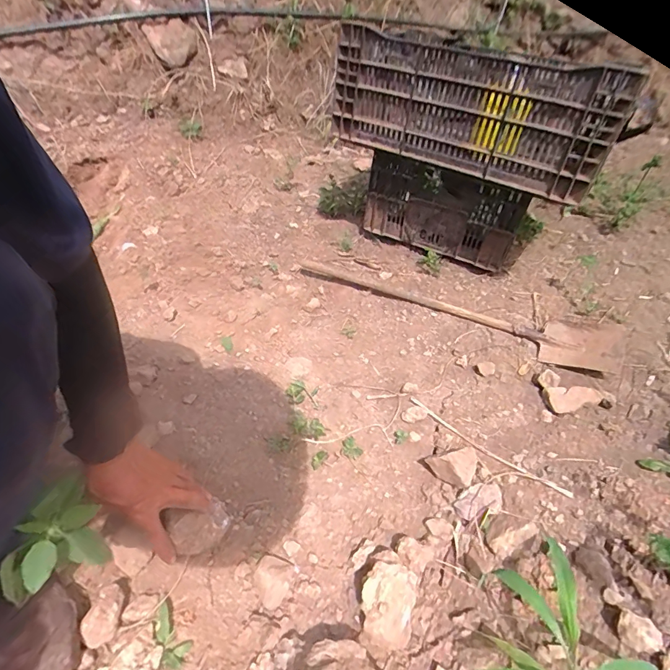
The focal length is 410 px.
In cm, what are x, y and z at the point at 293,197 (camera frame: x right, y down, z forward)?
(-14.5, -47.9, 144.3)

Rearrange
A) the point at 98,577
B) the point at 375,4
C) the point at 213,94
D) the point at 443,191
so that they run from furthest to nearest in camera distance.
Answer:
1. the point at 375,4
2. the point at 213,94
3. the point at 443,191
4. the point at 98,577

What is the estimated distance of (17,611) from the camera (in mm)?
422

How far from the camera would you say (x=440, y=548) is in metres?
0.562

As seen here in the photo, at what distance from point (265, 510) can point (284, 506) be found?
28 mm

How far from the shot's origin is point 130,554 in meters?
0.502

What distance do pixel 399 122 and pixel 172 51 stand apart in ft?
4.257

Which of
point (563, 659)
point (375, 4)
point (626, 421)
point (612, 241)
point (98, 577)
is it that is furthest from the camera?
point (375, 4)

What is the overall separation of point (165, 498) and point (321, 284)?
2.263 feet

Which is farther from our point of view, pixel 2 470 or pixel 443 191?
pixel 443 191

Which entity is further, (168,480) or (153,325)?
(153,325)

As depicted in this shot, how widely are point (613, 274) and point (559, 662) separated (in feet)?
3.550

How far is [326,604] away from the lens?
0.499 metres

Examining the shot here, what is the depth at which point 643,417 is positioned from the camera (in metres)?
0.788

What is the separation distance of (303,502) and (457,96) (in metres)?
0.849

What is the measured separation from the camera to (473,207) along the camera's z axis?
1065mm

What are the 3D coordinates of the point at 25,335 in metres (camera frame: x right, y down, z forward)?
(-0.182, 0.000, 0.242)

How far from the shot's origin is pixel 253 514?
592 millimetres

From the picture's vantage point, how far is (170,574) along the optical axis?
20.44 inches

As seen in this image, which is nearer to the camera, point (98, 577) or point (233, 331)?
point (98, 577)

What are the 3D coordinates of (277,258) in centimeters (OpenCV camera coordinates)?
(-16.0, -21.4, 115.5)

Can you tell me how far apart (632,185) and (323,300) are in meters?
1.207

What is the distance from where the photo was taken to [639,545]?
1.911 ft
